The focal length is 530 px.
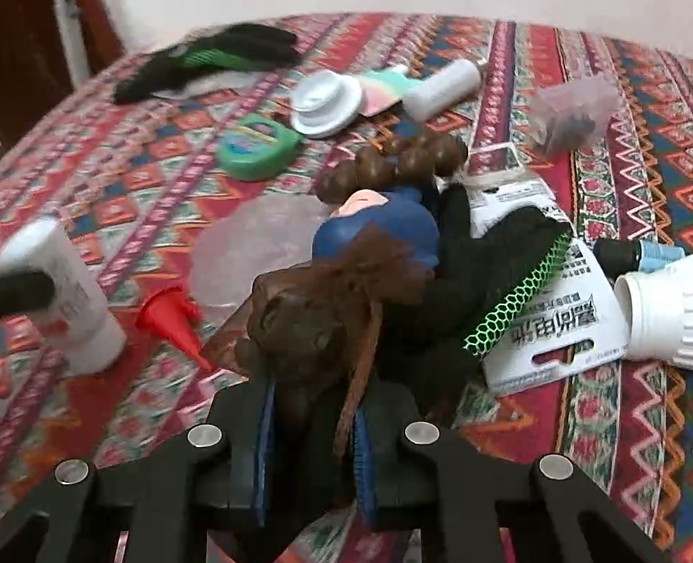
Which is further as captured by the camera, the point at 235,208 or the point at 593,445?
the point at 235,208

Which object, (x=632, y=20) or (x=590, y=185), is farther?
(x=632, y=20)

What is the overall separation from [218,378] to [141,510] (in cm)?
20.5

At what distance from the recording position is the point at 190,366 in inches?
10.39

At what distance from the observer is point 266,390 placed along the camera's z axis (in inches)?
3.42

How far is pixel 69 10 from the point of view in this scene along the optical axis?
73.2cm

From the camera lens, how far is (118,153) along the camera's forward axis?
0.42m

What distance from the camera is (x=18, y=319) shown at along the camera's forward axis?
304 mm

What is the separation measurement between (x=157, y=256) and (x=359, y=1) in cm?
48.6

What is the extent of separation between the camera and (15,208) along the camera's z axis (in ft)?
1.30

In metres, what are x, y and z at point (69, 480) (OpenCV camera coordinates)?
(-0.040, 0.030, 0.060)

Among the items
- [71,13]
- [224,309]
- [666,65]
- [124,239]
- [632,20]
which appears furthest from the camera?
[71,13]

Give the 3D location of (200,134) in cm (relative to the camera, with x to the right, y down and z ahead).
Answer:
(-12.9, -12.9, 41.5)

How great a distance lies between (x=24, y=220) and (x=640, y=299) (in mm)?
470

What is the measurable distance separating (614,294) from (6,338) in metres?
0.39

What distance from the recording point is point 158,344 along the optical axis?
10.87 inches

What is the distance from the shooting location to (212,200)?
0.35m

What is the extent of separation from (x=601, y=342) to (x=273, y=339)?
20.1cm

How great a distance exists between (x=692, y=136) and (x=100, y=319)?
17.85 inches

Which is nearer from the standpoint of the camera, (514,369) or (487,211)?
(514,369)

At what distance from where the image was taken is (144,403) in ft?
0.82

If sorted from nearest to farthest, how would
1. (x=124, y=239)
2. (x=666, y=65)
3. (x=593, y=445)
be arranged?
(x=593, y=445) < (x=124, y=239) < (x=666, y=65)

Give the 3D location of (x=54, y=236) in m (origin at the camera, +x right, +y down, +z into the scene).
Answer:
(-0.142, -0.020, 0.212)
